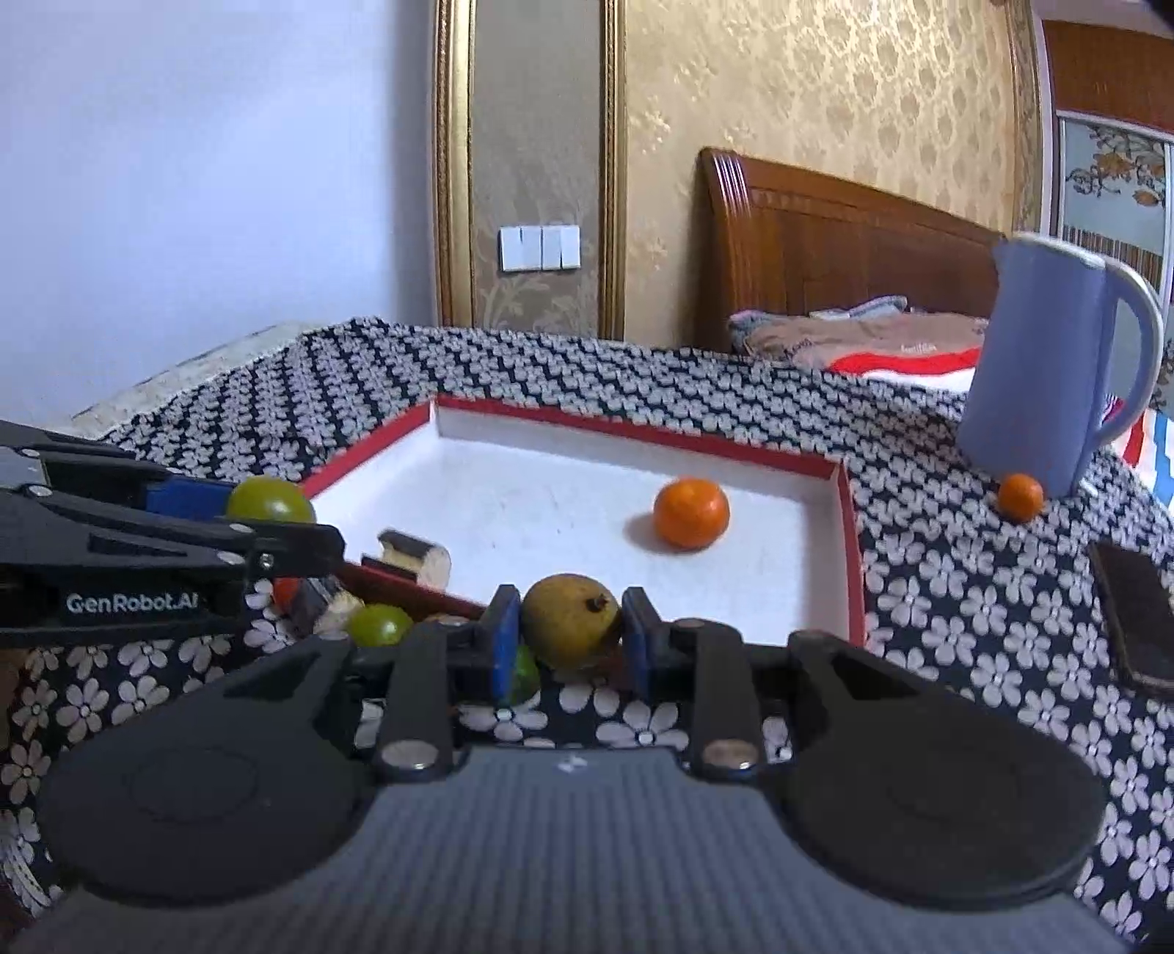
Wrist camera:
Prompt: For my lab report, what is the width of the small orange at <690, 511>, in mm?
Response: 44 mm.

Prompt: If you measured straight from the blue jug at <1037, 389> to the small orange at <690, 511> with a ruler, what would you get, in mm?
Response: 370 mm.

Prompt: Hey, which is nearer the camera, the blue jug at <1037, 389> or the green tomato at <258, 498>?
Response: The green tomato.

